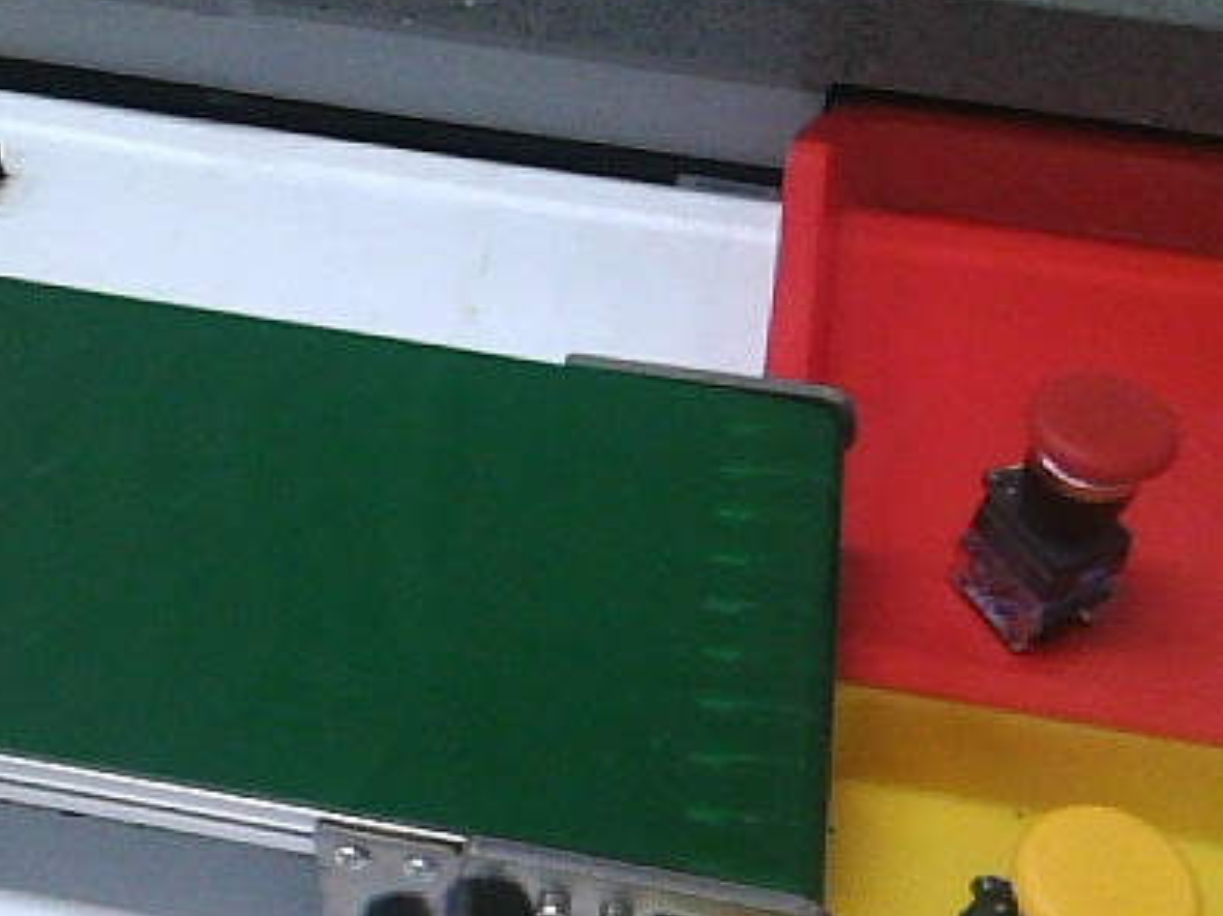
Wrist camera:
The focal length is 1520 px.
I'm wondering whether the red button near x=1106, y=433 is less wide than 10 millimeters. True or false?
False
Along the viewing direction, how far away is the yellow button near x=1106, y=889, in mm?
318 millimeters
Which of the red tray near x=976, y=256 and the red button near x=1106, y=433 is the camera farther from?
The red tray
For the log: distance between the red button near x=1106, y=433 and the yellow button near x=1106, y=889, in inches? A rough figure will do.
5 inches
